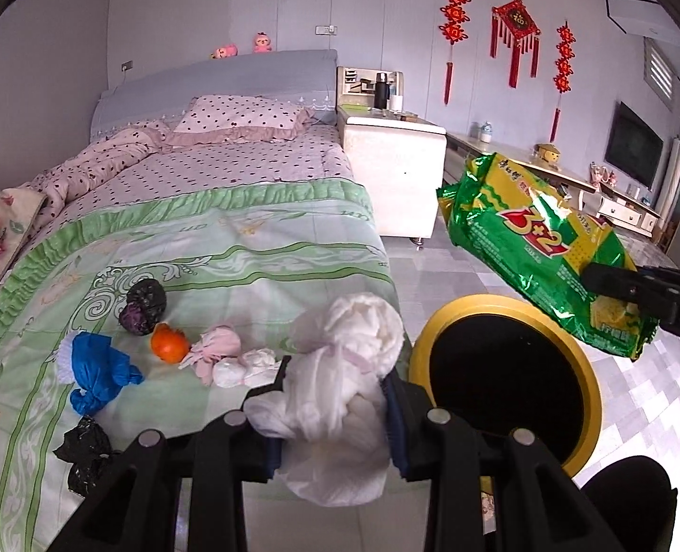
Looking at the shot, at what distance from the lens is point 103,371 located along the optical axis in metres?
0.237

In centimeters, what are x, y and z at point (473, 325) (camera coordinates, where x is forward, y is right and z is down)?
(36.1, 18.1, 6.5)

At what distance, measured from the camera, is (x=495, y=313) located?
36.7cm

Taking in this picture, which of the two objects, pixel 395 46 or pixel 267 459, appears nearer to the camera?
pixel 267 459

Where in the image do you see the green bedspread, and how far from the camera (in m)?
(239, 252), 0.469 m

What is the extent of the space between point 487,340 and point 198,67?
233.6 centimetres

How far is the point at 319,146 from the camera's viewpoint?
117.2 cm

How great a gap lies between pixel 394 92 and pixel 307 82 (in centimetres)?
59.3

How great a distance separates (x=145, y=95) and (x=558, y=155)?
3.521 metres

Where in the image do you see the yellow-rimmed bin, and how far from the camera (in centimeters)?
(499, 310), 36.6 centimeters

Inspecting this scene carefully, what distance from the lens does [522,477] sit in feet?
0.154

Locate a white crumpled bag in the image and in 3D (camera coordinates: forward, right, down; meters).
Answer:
[344, 371], at (0.090, 0.002, 0.031)

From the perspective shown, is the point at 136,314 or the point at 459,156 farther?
the point at 459,156

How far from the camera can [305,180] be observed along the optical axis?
0.796m

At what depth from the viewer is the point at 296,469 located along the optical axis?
79 mm

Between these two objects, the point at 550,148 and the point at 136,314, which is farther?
the point at 550,148

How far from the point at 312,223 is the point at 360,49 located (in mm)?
2010

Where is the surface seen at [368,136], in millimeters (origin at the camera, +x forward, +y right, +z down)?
(1119, 120, -589)

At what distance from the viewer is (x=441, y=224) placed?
1.672 meters

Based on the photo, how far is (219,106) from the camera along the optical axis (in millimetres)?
1414
